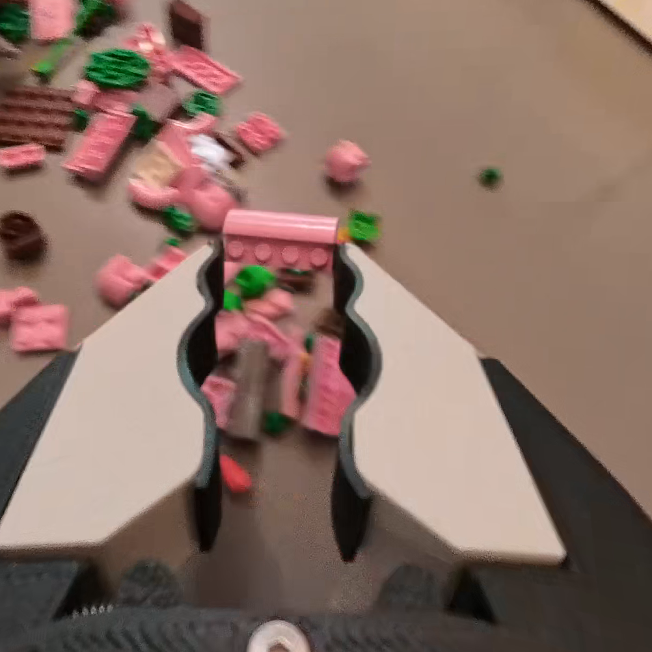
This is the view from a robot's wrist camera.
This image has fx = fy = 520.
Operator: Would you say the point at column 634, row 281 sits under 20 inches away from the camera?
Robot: Yep
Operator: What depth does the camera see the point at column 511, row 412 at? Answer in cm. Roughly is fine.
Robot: Somewhere near 9 centimeters.
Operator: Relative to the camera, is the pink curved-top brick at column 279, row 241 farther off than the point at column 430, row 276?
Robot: Nope
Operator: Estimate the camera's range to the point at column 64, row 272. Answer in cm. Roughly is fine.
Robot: Maybe 19 centimeters.
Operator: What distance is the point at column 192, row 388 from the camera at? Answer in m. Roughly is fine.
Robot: 0.09 meters from the camera.
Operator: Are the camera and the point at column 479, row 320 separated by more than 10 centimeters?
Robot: Yep
